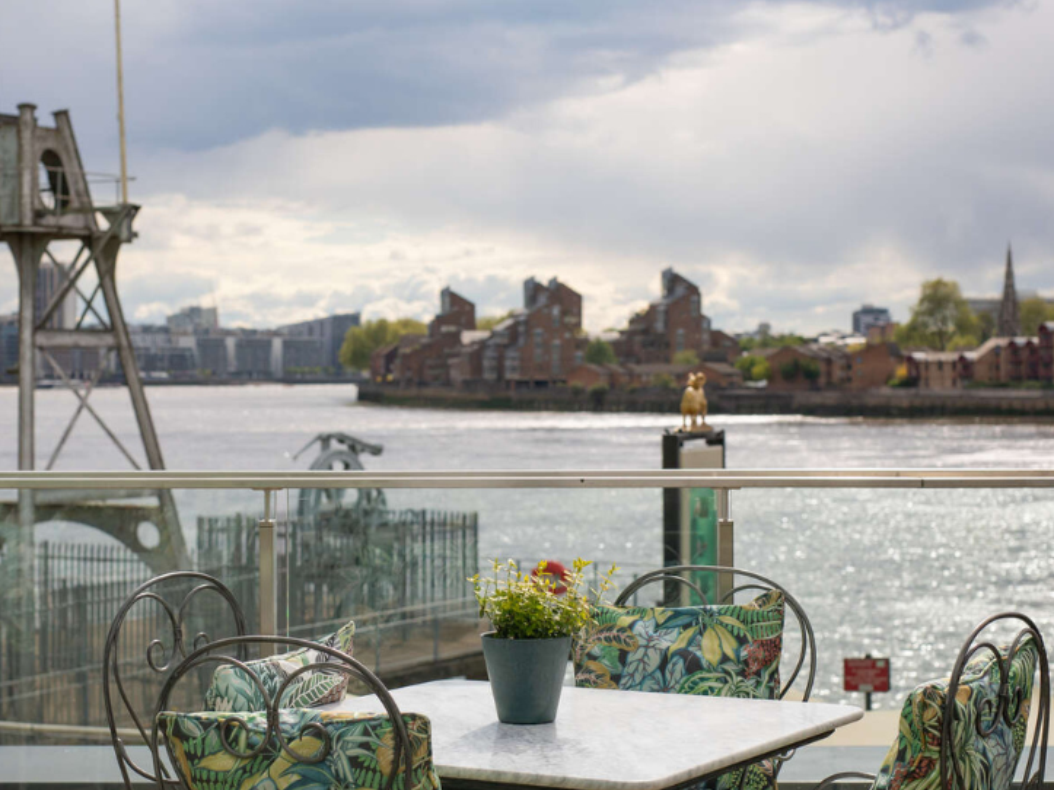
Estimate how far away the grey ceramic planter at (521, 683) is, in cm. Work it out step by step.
Edge pixels: (526, 638), (526, 724)
Real span ≈ 15.2 cm
Span in pixels = 724 − 638 = 86 px
Focal length ≈ 1510 px
Distance from the camera = focal length × real span / span in pixels = 1510 × 15.2 / 86 = 266.9 cm
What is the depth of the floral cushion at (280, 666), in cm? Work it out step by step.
Edge pixels: (204, 703), (352, 652)
Real span ≈ 30.4 cm
Span in pixels = √((352 − 204)² + (703 − 652)²) = 157 px
Distance from the camera = focal length × real span / span in pixels = 1510 × 30.4 / 157 = 292.4 cm
